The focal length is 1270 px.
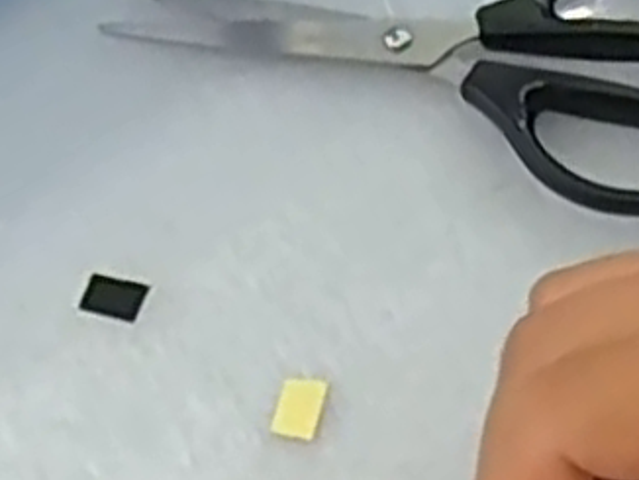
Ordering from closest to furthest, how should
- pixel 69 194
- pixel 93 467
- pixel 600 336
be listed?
pixel 600 336 → pixel 93 467 → pixel 69 194

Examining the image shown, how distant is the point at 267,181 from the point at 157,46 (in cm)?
5.1

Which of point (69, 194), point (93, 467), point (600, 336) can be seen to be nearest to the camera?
point (600, 336)

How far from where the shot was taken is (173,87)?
334mm

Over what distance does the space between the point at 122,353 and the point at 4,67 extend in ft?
0.29

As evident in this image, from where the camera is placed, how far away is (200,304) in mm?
308

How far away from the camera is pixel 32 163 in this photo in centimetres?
32.7

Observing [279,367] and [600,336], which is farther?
[279,367]

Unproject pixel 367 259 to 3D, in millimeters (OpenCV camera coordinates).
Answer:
(12, 5, 309)

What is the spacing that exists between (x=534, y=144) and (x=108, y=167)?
0.11 m

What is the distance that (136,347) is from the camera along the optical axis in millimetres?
304

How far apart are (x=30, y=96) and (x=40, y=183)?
2.6 centimetres

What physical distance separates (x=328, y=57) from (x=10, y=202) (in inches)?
3.46

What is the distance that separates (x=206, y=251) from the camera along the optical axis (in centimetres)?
31.3

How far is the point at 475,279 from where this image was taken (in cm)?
30.4

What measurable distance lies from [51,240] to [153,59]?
56mm

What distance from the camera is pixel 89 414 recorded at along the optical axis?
0.30m

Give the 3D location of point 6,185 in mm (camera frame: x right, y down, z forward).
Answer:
(-78, -14, 325)

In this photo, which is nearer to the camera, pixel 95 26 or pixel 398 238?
pixel 398 238

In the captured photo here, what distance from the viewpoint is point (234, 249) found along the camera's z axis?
313mm

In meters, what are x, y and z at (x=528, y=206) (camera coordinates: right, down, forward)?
(0.052, -0.008, 0.311)

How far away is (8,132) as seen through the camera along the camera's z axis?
1.089ft
